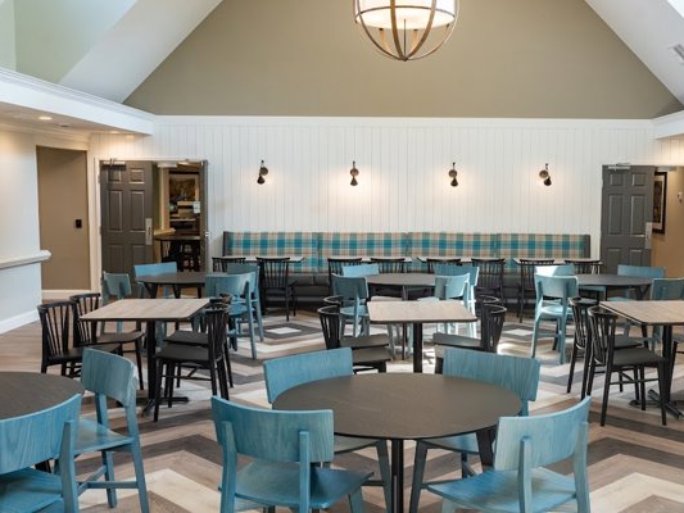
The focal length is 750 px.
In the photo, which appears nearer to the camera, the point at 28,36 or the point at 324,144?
the point at 28,36

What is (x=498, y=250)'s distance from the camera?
10559 mm

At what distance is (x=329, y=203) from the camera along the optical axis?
1084cm

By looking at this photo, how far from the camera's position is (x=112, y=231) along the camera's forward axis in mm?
10830

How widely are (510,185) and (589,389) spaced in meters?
5.71

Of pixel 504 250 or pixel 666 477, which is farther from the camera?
pixel 504 250

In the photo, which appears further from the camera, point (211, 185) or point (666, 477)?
point (211, 185)

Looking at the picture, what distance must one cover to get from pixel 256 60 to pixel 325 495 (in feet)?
28.9

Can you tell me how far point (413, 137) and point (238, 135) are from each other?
2504 mm

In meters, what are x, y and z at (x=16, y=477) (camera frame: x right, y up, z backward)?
(-1.26, -0.86, -3.02)

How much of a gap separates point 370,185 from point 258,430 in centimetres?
834

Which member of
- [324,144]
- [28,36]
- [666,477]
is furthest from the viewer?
[324,144]

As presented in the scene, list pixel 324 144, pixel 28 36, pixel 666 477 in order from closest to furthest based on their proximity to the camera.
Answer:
pixel 666 477
pixel 28 36
pixel 324 144

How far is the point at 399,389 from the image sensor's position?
3.21m

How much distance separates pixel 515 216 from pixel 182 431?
6.81 m

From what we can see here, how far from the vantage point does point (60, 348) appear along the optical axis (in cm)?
589

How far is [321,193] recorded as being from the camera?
1084cm

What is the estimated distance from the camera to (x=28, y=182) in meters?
9.54

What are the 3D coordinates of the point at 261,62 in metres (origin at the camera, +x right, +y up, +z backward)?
(-1.13, 2.75, -10.72)

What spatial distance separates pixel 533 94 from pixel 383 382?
8.09 metres

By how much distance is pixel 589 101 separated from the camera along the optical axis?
1040 centimetres

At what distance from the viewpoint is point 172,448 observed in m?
4.76

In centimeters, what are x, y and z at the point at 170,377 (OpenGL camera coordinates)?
(-123, -87, -549)
